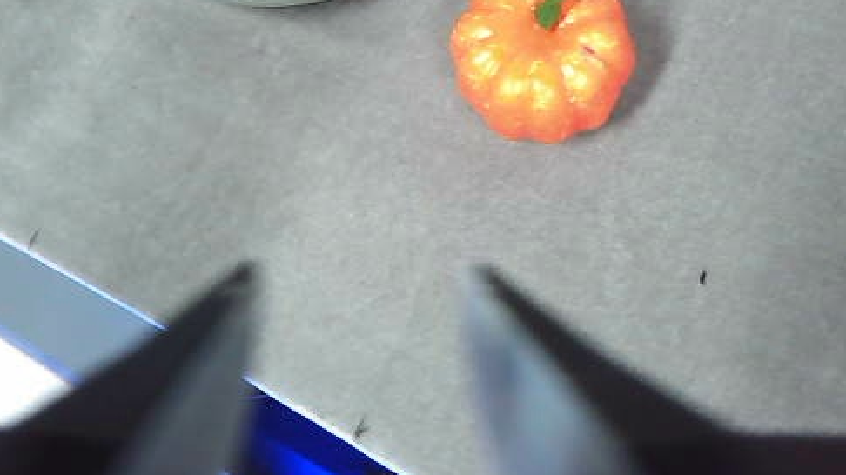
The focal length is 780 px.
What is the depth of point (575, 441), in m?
0.08
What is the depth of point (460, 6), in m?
0.42
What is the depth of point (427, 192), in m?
0.39
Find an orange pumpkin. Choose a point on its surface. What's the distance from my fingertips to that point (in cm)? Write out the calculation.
Where the fingertips would meet: pixel (363, 279), depth ~ 13.4 cm
Orange pumpkin: pixel (542, 42), depth ~ 33.9 cm
Forward = object depth - fingertip depth = 33.9 - 13.4 = 20.5 cm
Right of the fingertips ~ 7.7 cm
Down from the fingertips ~ -6.3 cm
Distance = sqrt(forward**2 + right**2 + down**2) = sqrt(20.5**2 + 7.7**2 + (-6.3)**2) = 22.8 cm
